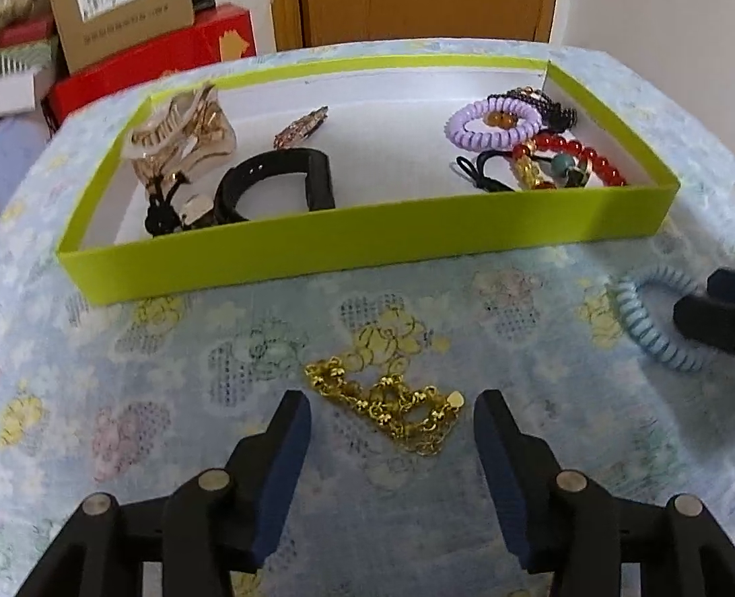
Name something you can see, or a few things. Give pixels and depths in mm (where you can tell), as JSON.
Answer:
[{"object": "bench", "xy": [195, 369], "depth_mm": 138}, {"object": "tangled gold chain bracelet", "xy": [389, 402]}, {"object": "lime-green shallow cardboard tray", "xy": [369, 241], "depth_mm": 152}, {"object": "black band", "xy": [275, 178]}]

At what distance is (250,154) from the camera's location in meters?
0.219

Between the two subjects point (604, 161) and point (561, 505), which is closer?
point (561, 505)

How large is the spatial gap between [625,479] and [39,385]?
0.226 meters

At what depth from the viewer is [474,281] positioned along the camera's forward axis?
157 millimetres

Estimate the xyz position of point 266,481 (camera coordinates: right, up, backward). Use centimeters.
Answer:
(-2.2, -3.8, -7.9)

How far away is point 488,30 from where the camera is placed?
99.3cm

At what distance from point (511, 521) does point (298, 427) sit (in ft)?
0.197

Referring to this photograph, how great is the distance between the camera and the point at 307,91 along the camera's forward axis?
0.240 m

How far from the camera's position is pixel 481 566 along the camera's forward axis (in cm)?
9.5

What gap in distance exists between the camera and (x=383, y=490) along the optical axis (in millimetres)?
111

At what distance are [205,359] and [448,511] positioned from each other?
0.097 metres

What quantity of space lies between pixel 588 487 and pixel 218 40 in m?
0.801

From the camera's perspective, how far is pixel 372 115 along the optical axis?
24.0 cm

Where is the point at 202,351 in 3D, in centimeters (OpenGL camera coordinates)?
(-6.1, -1.9, -14.3)

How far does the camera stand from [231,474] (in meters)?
0.079

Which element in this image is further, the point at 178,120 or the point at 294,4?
the point at 294,4

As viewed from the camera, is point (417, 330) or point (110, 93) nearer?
point (417, 330)
